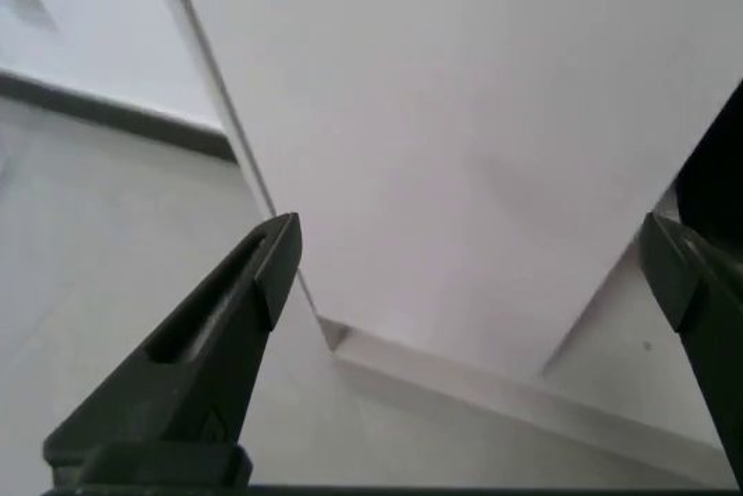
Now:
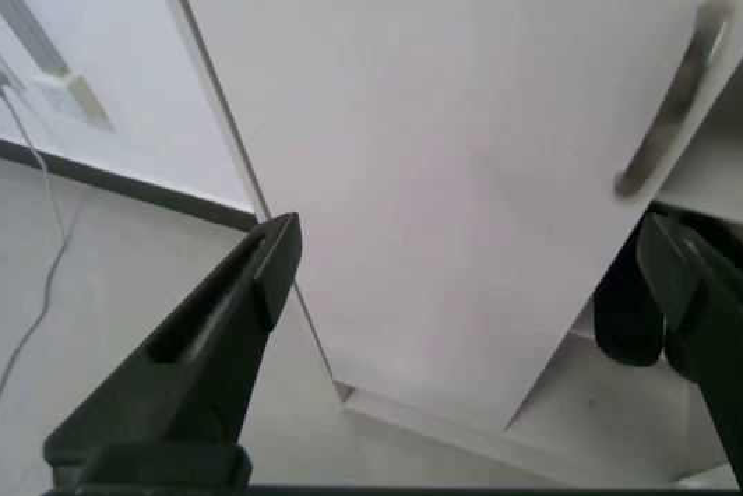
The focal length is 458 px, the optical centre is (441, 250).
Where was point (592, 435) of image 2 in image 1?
[650, 382]
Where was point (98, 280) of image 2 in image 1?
[44, 213]
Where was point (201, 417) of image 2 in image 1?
on the gripper
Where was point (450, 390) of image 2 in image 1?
[468, 312]
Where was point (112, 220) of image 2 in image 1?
[64, 147]
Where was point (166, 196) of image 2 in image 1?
[127, 117]
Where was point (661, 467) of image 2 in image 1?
hidden
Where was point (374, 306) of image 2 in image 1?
[360, 159]
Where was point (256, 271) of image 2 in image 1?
on the gripper
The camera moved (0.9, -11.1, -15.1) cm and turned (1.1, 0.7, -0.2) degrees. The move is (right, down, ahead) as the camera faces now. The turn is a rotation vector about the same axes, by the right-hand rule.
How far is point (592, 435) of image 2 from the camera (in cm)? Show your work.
In image 1: (650, 382)
Lens distortion: small
Corrected for the turn = (650, 382) rotated by (-1.1, -0.7, 0.2) degrees = (644, 392)
Parallax in x = 644 − 592 = 52 px
Pixels from centre = 644 − 441 = 203 px
Depth = (focal length × move right − pixels from centre × move ahead) / parallax = (458 × 0.9 − 203 × (-15.1)) / 52 = (412.2 − (-3065.3)) / 52 = 3477.5 / 52 = 66.9 cm
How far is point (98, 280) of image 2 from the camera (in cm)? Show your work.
In image 1: (44, 213)
Lens distortion: small
Corrected for the turn = (44, 213) rotated by (-1.1, -0.7, 0.2) degrees = (35, 220)
Parallax in x = 35 − 98 = -63 px
Pixels from centre = 35 − 441 = -406 px
Depth = (focal length × move right − pixels from centre × move ahead) / parallax = (458 × 0.9 − (-406) × (-15.1)) / (-63) = (412.2 − 6130.6) / (-63) = -5718.4 / (-63) = 90.8 cm
